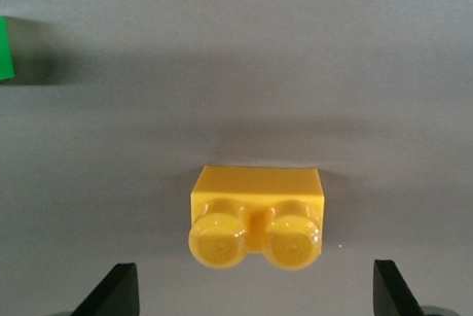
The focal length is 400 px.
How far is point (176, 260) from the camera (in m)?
0.232
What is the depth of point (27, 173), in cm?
21.7
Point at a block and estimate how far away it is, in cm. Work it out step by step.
Pixel: (264, 211)
Endpoints: (191, 216), (321, 219)
Size in pixels = √((321 − 191)² + (219 − 216)²) = 130 px
True size ≈ 6.2 cm
Depth = focal length × true size / size in pixels = 400 × 6.2 / 130 = 19.1 cm
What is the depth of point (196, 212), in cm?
18.9
